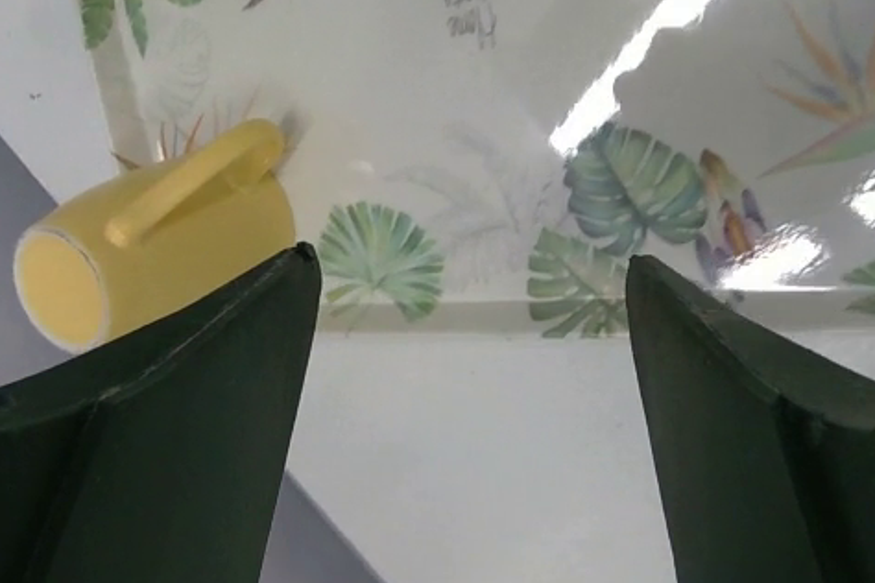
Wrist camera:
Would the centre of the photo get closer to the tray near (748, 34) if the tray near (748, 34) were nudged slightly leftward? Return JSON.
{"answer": "yes"}
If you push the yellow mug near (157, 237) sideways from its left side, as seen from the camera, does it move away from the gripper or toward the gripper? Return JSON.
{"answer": "toward the gripper"}
